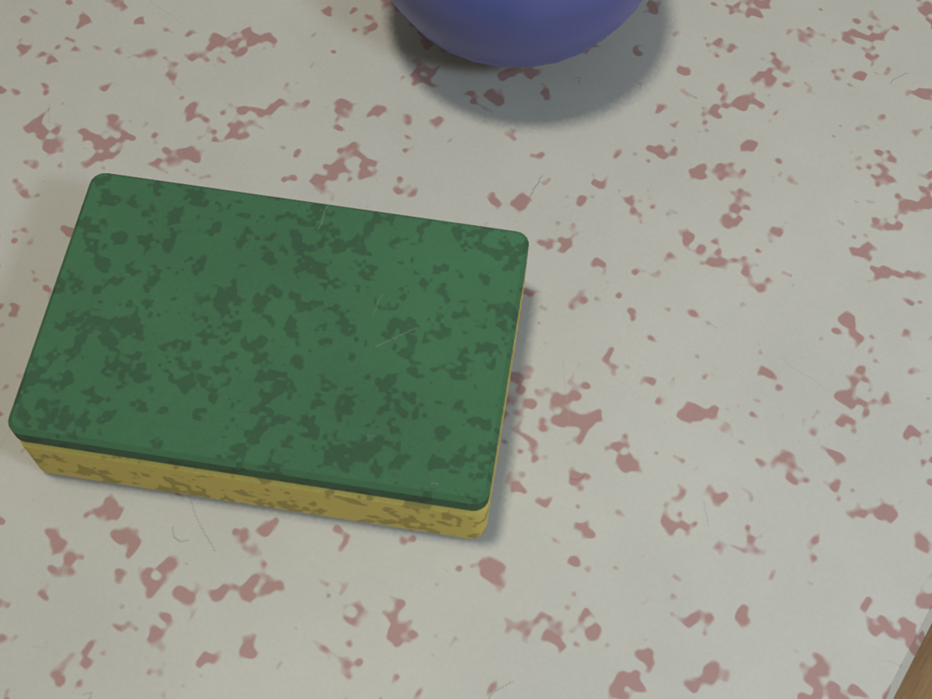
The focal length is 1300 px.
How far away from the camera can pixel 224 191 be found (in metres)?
0.284

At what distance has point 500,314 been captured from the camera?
10.68 inches

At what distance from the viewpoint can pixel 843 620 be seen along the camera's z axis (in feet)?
0.879

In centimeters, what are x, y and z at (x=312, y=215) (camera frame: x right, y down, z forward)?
(-3.3, -2.9, 28.2)

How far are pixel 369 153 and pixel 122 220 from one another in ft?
0.219

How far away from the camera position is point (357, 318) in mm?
270

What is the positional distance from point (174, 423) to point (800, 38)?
19.1cm

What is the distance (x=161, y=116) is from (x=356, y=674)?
0.148 meters

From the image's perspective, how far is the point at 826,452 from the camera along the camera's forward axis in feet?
0.934

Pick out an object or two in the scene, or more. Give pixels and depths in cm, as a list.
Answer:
- sponge (277, 354): 26.6 cm

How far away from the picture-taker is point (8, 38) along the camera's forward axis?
0.333 metres

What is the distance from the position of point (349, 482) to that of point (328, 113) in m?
0.110

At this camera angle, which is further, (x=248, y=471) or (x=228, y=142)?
(x=228, y=142)

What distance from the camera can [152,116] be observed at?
32.3cm

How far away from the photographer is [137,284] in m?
0.273

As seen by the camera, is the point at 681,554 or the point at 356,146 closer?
the point at 681,554

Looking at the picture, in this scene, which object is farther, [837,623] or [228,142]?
[228,142]

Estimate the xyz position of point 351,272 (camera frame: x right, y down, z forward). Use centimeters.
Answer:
(-2.4, -1.6, 27.5)
